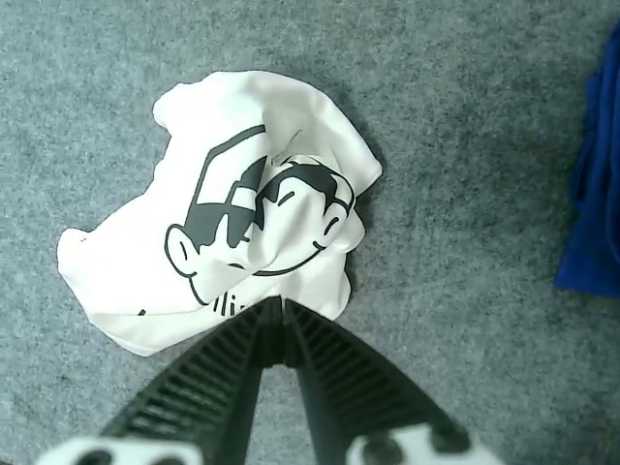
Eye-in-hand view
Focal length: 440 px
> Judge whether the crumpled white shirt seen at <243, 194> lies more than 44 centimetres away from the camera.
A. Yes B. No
B.
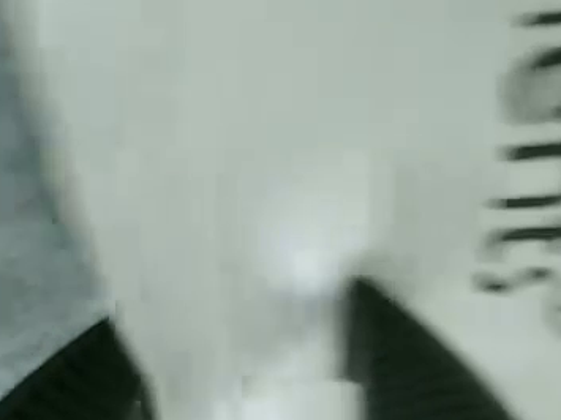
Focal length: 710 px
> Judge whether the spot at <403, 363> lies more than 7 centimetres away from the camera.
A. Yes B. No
A.
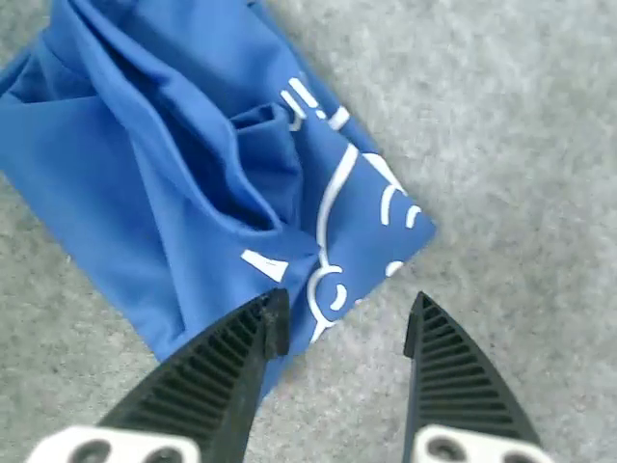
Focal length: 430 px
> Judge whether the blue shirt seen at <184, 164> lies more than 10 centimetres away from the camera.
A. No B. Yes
B.
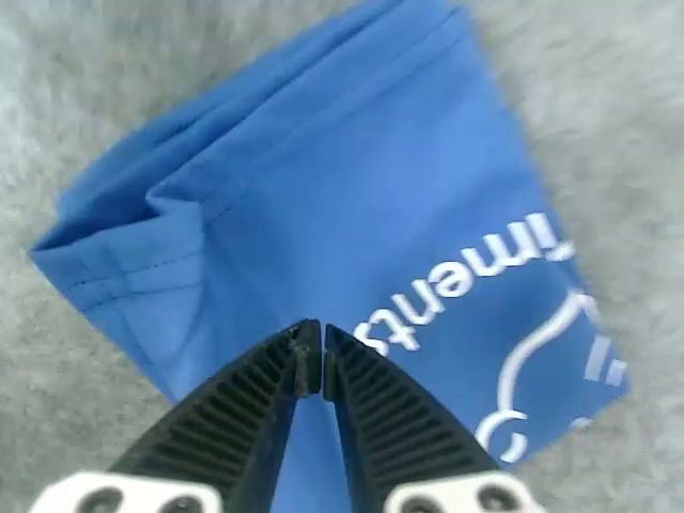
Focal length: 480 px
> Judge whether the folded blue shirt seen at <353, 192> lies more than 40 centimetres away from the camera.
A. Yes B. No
B.
